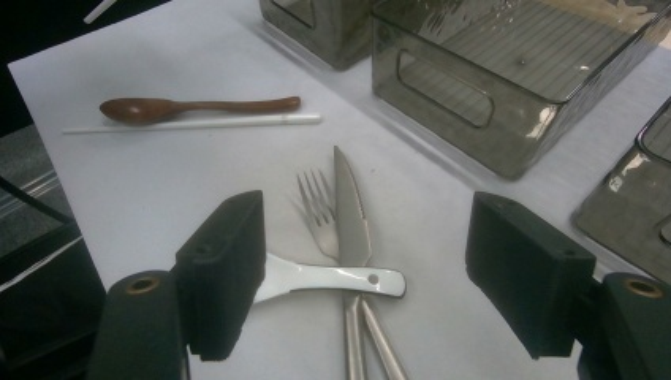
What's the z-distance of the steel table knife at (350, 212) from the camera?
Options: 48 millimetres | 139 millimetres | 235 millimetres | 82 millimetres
235 millimetres
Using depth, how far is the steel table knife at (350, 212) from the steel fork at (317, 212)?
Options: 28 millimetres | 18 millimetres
28 millimetres
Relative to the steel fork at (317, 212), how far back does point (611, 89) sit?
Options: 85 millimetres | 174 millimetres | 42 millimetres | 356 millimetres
42 millimetres
